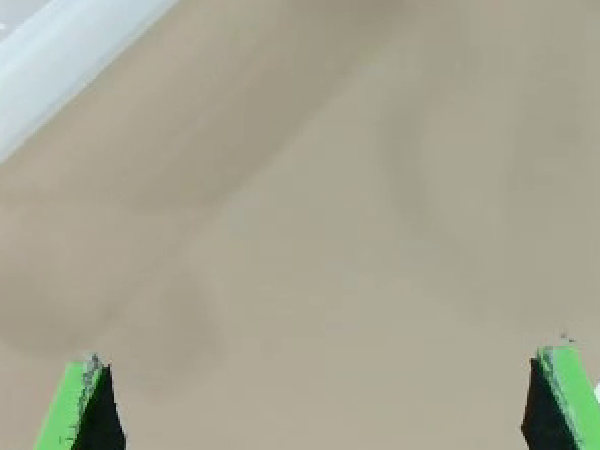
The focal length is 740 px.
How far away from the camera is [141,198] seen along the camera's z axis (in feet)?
1.34

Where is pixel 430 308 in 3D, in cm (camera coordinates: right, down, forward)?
(7.3, 4.7, 40.8)

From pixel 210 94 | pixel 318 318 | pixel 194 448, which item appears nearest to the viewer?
pixel 194 448

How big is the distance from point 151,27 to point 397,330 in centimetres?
23.3

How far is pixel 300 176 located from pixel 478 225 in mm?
109

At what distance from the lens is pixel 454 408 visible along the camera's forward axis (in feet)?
1.29

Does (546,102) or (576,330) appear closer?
(576,330)

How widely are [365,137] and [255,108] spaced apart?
0.07 meters

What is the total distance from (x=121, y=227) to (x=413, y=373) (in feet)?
0.59

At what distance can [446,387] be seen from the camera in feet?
1.30

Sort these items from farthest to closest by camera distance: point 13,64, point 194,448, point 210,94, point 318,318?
point 210,94 > point 318,318 > point 194,448 > point 13,64

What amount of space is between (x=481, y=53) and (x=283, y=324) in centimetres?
21.2

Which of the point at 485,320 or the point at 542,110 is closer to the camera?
the point at 485,320

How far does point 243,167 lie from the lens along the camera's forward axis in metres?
0.42

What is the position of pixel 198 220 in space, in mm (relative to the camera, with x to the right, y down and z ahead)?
(-57, -2, 408)

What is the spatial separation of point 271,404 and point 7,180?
19.6 cm

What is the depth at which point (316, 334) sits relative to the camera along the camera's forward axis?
1.307ft

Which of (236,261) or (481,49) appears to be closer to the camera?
(236,261)

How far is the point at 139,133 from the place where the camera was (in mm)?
418

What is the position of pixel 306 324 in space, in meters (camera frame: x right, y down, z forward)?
(0.003, 0.054, 0.399)

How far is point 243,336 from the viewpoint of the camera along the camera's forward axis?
0.39 m

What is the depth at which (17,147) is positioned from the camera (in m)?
0.40

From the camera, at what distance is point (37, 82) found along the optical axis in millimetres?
351
